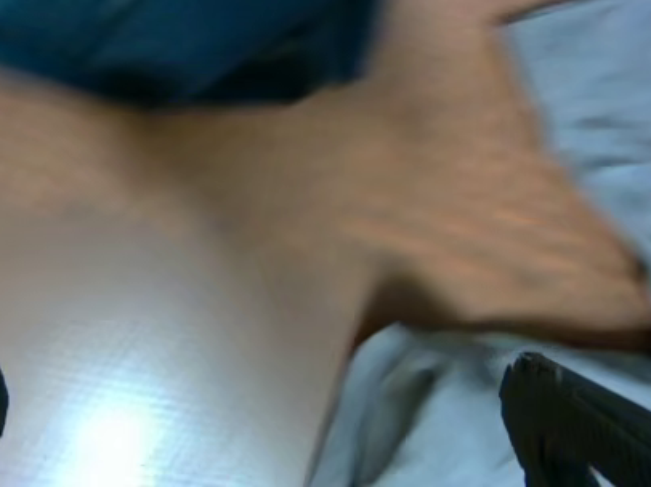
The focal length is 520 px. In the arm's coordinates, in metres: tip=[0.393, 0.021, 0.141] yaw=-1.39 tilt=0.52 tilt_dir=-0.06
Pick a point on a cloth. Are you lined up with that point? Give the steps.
Cloth: pixel (167, 7)
Going straight down, the gripper lands at: (209, 287)
Gap right in the image ≈ -0.019 m
Gap up in the image ≈ 0.101 m
Image right, in the arm's axes = (cos(yaw), sin(yaw)) = (cos(-1.39), sin(-1.39)) = (0.180, -0.984)
Image up, in the arm's axes = (-sin(yaw), cos(yaw)) = (0.984, 0.180)
Move = gap right * image right + gap up * image up = -0.019 * (0.180, -0.984) + 0.101 * (0.984, 0.180) = (0.096, 0.037) m
Target = tip + move = (0.393, 0.021) + (0.096, 0.037) = (0.489, 0.058) m
Distance to move = sqrt(0.096^2 + 0.037^2) = 0.103 m
Lined up (within 0.02 m)? 0.103 >= 0.02, so no
